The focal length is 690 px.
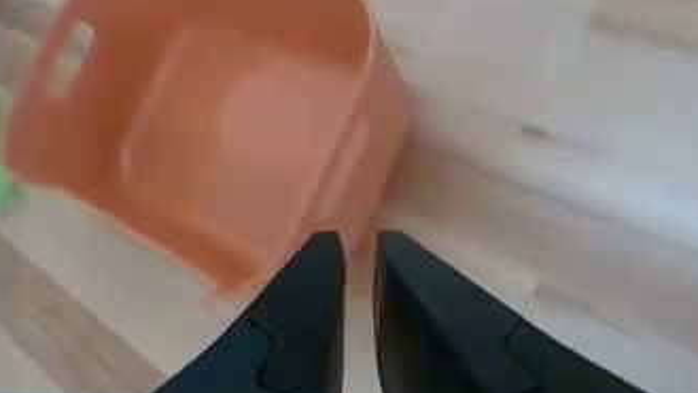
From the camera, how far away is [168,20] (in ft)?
1.351

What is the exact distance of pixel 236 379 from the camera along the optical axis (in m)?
0.062

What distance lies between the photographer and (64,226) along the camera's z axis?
43.6 centimetres

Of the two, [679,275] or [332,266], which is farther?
[679,275]

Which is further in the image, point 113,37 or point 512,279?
point 113,37

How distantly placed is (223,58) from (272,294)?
1.137 feet

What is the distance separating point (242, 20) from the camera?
0.385 meters

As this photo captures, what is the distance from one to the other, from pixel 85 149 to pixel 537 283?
267 millimetres

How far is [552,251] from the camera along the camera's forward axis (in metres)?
0.298

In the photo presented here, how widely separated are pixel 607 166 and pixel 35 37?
0.432m

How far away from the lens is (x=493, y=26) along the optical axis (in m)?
0.339

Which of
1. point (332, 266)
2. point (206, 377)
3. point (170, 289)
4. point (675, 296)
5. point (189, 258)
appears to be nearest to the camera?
point (206, 377)

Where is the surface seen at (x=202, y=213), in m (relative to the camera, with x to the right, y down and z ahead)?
(-0.083, 0.009, 0.384)

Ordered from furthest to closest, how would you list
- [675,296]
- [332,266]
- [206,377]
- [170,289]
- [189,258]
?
[170,289] > [189,258] > [675,296] > [332,266] > [206,377]

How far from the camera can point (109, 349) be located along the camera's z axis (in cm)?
39.0

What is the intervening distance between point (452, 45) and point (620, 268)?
5.25 inches

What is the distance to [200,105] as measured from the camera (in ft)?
1.331

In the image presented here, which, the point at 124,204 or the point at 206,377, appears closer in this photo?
the point at 206,377

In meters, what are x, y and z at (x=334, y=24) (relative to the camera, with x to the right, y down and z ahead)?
(-0.008, -0.083, 0.327)

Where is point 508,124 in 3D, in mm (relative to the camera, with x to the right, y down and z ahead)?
(73, -34, 322)

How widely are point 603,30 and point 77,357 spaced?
334 millimetres

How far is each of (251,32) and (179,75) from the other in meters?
0.059

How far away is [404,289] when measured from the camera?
0.089m
